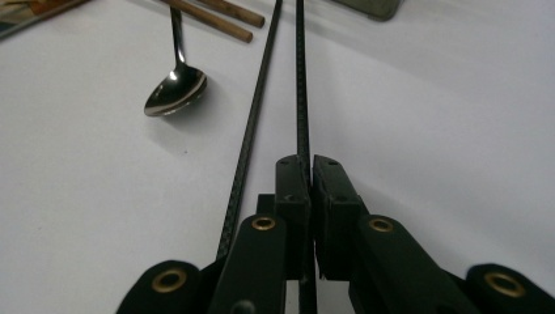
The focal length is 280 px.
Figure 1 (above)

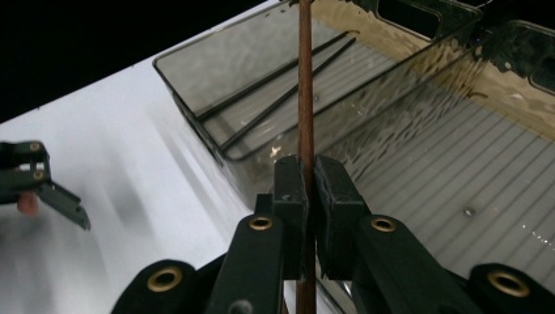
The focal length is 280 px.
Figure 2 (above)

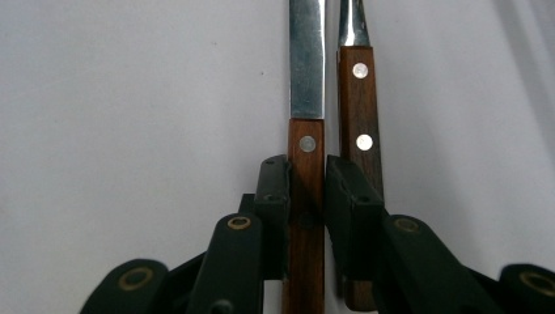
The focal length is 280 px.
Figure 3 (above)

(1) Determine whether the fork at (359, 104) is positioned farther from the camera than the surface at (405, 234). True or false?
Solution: true
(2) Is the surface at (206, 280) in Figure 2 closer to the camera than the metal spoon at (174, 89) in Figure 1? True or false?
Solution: true
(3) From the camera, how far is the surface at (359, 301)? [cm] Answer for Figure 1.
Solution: around 6.7 cm
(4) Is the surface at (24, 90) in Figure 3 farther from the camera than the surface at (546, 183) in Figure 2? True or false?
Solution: false
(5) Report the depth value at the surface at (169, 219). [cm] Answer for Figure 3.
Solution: around 10.6 cm
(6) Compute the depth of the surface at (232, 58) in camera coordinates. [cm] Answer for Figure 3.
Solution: around 11.0 cm
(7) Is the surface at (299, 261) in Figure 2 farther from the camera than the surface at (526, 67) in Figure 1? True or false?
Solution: false
